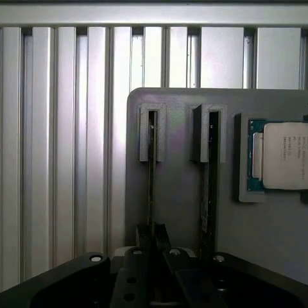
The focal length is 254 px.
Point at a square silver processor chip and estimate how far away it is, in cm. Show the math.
Location: (293, 156)
Edges: (292, 190), (294, 122)
Size in the image = sqrt((294 - 292)**2 + (190 - 122)**2) = 68 px
Real size ~ 4.3 cm
Distance = focal length * real size / size in the image = 254 * 4.3 / 68 = 16.1 cm
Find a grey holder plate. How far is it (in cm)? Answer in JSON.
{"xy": [178, 192], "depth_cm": 17.4}
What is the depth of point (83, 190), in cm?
18.5
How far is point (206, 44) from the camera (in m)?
0.177
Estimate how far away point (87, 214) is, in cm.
18.2
